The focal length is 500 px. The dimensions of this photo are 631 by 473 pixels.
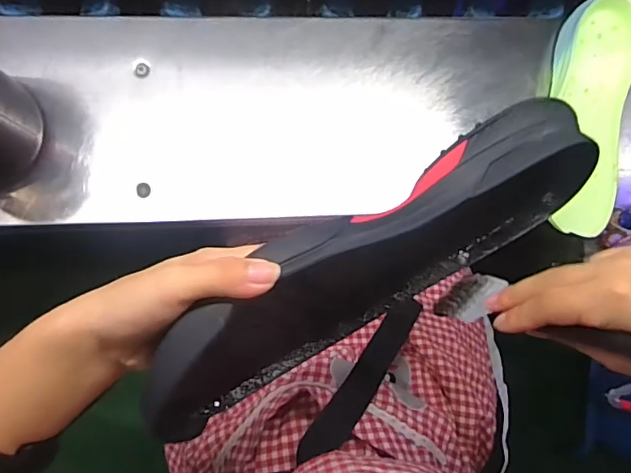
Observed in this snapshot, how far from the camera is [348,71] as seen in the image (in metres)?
0.61

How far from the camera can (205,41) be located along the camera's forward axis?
0.61 meters

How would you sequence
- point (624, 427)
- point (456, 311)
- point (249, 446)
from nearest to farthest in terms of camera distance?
point (456, 311) → point (249, 446) → point (624, 427)

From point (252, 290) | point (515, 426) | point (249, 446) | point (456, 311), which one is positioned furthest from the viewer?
point (515, 426)

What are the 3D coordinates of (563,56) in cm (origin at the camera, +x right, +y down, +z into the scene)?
(29.7, -21.5, 58.9)

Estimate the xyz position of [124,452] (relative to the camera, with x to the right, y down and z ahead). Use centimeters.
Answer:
(-20.2, 23.1, 53.9)

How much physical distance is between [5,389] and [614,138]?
2.059 ft

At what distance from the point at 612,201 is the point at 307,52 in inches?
15.64

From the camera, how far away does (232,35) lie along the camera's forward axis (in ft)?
2.01

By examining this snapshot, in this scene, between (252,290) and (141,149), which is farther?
(141,149)

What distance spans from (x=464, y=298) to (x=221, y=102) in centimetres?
39.3

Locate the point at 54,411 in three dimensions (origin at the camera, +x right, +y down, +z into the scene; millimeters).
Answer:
(-143, 97, 284)

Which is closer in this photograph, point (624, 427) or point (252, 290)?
point (252, 290)

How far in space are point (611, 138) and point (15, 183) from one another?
0.68 meters

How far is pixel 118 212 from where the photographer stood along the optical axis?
0.59 metres

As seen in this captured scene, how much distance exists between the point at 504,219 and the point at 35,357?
300 millimetres

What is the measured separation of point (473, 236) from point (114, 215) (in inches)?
16.45

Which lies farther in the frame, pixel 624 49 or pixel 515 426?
pixel 515 426

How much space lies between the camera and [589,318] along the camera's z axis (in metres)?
0.24

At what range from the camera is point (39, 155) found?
596 millimetres

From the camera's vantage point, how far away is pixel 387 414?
0.46 m

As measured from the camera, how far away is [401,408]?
0.47 m

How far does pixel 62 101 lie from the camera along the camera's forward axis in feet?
2.00
